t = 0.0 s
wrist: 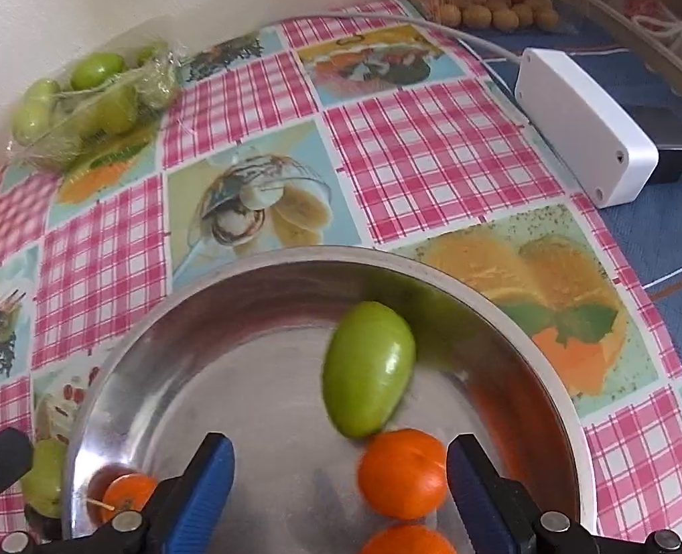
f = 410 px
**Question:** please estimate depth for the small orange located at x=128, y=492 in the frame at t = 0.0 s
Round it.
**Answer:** About 0.15 m.

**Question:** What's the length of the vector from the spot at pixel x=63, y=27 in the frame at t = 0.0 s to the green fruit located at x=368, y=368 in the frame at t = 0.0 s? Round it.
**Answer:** About 0.47 m.

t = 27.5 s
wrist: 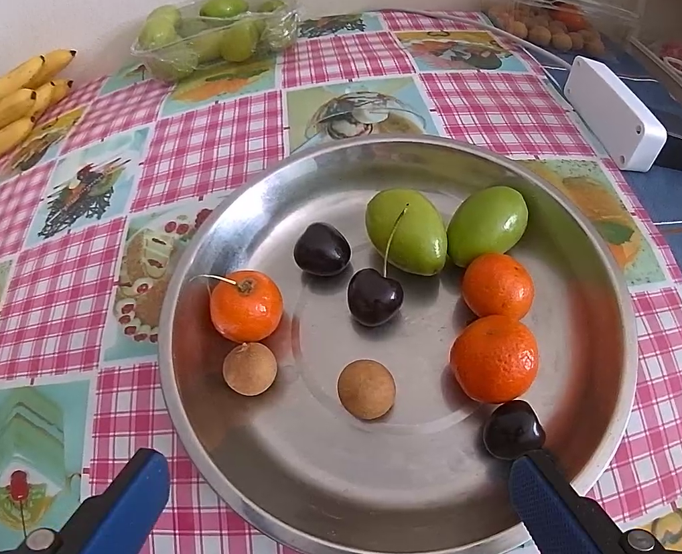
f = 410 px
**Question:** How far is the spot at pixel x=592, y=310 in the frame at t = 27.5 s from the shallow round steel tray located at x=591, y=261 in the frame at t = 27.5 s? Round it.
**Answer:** About 0.03 m.

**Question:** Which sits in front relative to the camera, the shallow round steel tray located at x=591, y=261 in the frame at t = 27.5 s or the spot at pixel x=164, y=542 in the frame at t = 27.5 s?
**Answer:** The spot at pixel x=164, y=542 in the frame at t = 27.5 s.

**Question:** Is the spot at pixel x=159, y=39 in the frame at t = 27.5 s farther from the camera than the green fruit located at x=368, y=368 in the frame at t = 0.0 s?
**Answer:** Yep.

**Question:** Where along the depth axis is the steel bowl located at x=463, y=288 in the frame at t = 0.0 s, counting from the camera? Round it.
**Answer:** About 0.17 m.

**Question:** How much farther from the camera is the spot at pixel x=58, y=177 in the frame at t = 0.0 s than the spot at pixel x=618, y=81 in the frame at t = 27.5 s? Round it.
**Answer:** 0.06 m.

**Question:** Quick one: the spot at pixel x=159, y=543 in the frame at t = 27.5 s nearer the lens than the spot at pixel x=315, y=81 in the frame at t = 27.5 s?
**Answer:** Yep.

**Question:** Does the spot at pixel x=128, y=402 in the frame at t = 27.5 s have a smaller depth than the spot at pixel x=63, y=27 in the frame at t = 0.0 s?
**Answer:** Yep.

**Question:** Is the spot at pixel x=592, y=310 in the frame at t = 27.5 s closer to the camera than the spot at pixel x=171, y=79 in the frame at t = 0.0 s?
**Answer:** Yep.

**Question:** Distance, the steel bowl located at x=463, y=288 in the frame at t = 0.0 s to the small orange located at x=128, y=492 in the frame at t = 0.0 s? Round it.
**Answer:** About 0.17 m.

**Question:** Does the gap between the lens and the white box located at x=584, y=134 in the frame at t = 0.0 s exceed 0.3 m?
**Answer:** Nope.

